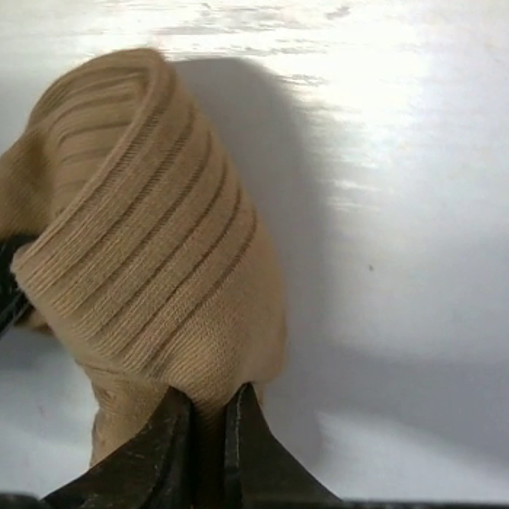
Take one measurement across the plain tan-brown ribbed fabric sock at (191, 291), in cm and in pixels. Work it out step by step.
Real size ~ 5.1 cm
Opposite edges: (70, 349), (274, 252)
Size in the image = sqrt((274 - 70)**2 + (349 - 252)**2) = 226 px
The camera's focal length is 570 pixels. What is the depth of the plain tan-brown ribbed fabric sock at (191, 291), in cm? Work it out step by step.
Depth = focal length * real size / size in the image = 570 * 5.1 / 226 = 12.9 cm
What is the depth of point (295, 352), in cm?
15.6
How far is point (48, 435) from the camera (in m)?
0.21
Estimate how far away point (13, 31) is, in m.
0.16
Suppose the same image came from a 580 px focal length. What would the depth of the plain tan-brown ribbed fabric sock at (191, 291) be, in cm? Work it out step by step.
Depth = focal length * real size / size in the image = 580 * 5.1 / 226 = 13.1 cm
